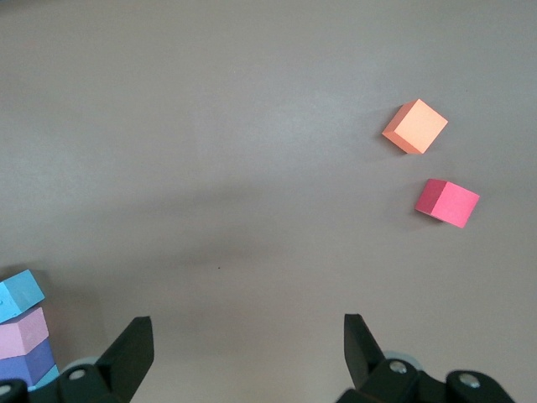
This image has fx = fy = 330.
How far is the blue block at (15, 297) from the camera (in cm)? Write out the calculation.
Real size ≈ 6.3 cm
Opposite edges: (7, 279), (23, 312)
Size in the image = sqrt((23 - 7)^2 + (312 - 279)^2) = 37 px
Distance from the camera = focal length * real size / size in the image = 330 * 6.3 / 37 = 56.2 cm
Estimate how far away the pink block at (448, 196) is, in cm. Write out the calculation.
Real size ≈ 6.1 cm
Opposite edges: (439, 218), (455, 184)
Size in the image = sqrt((455 - 439)^2 + (218 - 184)^2) = 38 px
Distance from the camera = focal length * real size / size in the image = 330 * 6.1 / 38 = 53.0 cm
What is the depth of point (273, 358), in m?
0.626
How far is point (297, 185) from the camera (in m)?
0.577
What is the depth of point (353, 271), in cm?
60.2
